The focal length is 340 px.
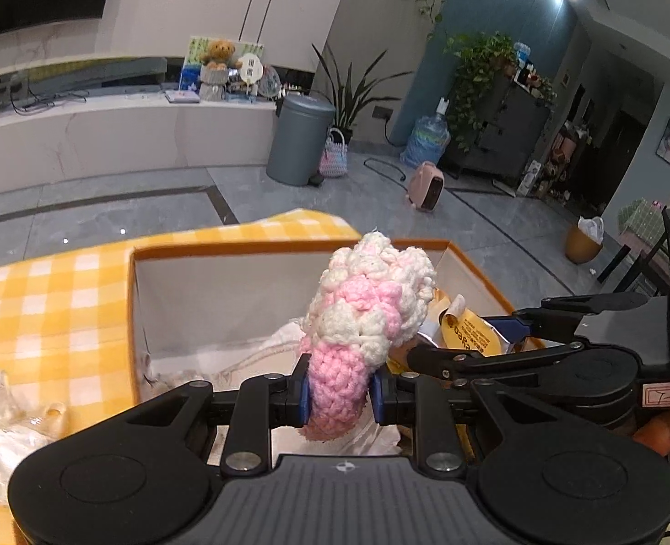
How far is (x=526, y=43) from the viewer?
7.109 ft

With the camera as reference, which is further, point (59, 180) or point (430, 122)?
point (430, 122)

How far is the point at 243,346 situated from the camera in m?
0.272

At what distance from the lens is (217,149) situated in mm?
1445

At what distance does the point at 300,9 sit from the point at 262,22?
0.721 feet

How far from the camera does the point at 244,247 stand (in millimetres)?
226

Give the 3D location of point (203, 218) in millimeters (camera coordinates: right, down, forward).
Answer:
(-475, -197, 1165)

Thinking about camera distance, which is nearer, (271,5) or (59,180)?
(59,180)

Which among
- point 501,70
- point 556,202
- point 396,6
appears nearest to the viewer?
point 396,6

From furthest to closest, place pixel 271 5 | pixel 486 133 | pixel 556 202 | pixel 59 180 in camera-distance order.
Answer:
1. pixel 556 202
2. pixel 486 133
3. pixel 271 5
4. pixel 59 180

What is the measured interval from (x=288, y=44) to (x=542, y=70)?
8.615ft

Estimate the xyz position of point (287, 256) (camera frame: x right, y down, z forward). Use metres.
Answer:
(-0.034, -0.012, 0.246)

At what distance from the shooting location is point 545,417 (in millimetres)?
68

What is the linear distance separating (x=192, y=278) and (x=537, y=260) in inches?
79.89

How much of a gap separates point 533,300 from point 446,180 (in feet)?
4.186

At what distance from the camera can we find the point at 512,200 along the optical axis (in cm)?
266.4

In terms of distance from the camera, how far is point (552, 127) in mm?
3197

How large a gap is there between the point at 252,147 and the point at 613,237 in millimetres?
3914

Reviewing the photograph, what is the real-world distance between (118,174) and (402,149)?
6.344ft

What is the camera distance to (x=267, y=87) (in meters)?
1.522

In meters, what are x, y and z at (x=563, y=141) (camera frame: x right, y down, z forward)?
(3.005, -1.763, 3.547)

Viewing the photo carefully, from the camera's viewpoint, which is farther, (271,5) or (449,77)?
(449,77)

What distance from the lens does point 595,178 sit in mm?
4043
